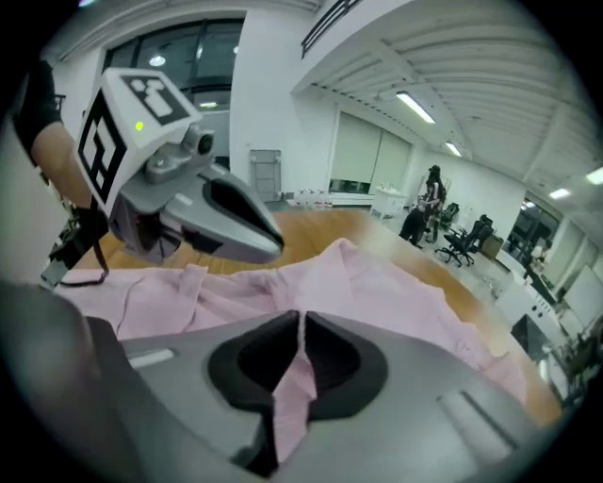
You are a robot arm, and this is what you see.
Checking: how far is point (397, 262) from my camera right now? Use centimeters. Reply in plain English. From where the picture was taken, point (397, 262) is about 29.1 cm away.
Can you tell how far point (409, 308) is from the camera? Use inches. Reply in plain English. The estimated depth of point (409, 308) from the camera is 7.2 in.
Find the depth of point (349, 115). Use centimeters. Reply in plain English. The distance from the camera to point (349, 115) is 287.7 cm.
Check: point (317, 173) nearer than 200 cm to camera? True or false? false
